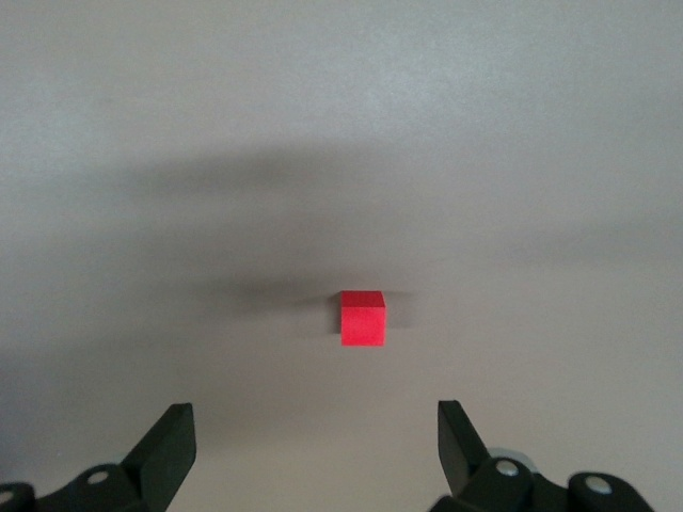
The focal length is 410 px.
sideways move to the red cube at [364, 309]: right: 2.9 centimetres
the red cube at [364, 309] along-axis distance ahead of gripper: 16.7 centimetres
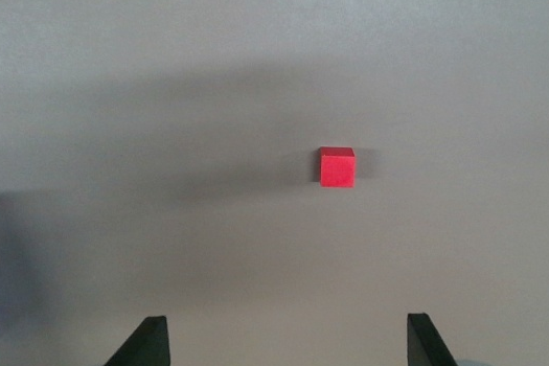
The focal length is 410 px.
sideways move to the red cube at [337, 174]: right: 3.7 centimetres
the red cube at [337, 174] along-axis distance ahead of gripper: 26.9 centimetres
